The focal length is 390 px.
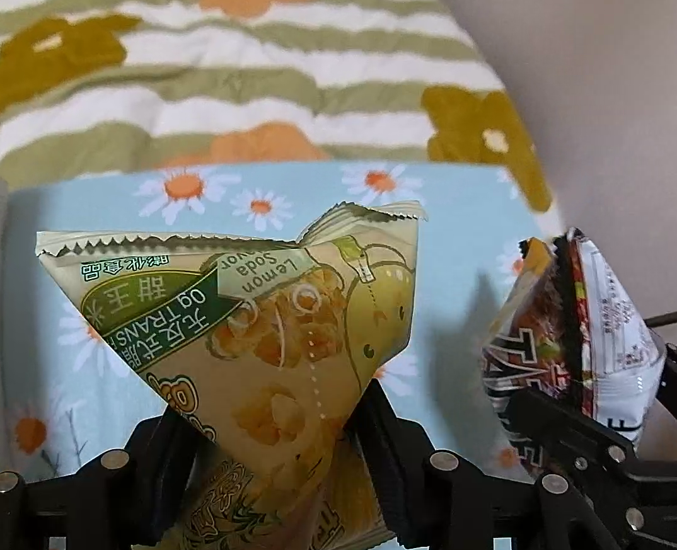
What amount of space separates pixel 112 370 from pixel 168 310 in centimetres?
14.4

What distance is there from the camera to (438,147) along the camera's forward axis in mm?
589

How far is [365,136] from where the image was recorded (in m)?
0.559

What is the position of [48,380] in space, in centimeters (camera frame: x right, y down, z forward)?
(-16.0, 5.9, 16.8)

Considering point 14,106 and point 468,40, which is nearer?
point 14,106

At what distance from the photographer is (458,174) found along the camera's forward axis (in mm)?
326

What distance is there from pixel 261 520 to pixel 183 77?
567mm

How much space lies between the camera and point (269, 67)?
0.537m

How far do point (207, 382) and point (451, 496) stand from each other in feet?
0.186

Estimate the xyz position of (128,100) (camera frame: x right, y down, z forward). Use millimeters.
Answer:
(-272, -242, 433)

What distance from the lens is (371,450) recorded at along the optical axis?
0.088 m

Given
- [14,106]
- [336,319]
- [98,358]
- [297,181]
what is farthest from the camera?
[14,106]

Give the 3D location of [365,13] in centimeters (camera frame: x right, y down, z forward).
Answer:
(7.4, -51.3, 64.3)

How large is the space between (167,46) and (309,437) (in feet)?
1.983

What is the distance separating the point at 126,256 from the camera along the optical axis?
74 millimetres

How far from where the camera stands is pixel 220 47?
0.514m

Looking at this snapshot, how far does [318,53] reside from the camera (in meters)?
0.583

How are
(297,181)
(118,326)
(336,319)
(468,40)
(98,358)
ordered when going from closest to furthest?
(118,326)
(336,319)
(98,358)
(297,181)
(468,40)

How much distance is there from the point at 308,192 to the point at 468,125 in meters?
0.477

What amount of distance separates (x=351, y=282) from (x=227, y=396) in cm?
4.0

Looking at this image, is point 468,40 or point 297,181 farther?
point 468,40

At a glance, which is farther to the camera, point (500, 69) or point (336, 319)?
point (500, 69)

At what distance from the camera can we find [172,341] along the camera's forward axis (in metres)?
0.076
